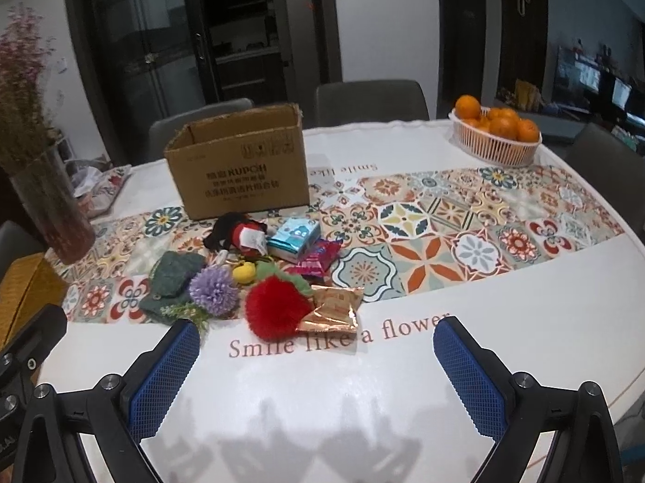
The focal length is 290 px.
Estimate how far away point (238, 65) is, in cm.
283.9
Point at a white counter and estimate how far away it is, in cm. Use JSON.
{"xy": [520, 289], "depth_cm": 32.6}
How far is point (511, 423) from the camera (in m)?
0.050
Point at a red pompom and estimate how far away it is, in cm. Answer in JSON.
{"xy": [277, 305], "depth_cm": 30.1}
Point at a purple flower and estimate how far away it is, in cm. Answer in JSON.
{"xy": [214, 290], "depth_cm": 32.4}
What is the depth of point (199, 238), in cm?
47.5
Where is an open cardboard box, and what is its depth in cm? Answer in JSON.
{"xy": [242, 169], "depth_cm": 44.3}
